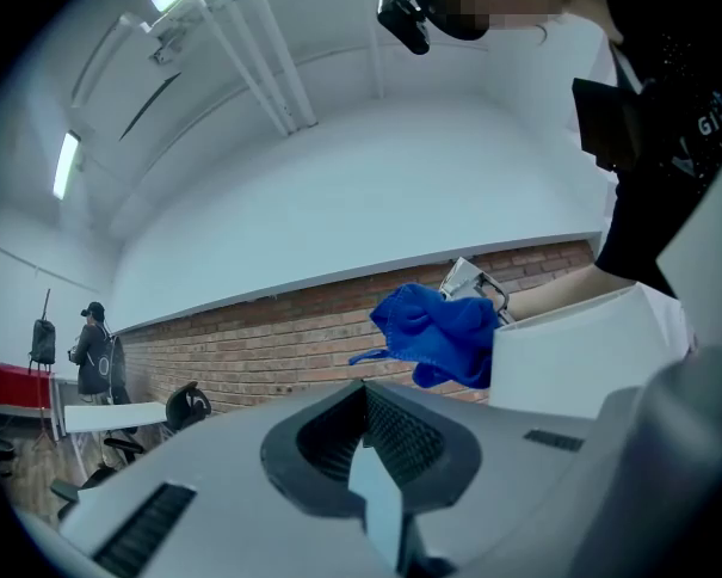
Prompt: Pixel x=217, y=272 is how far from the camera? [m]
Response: 0.873 m.

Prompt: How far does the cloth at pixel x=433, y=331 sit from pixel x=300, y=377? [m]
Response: 0.797 m.

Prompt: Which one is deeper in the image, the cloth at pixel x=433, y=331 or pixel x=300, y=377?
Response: Pixel x=300, y=377.

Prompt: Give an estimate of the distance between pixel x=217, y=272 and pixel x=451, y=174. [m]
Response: 1.379 m.

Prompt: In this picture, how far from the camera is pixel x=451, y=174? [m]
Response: 0.780 m.

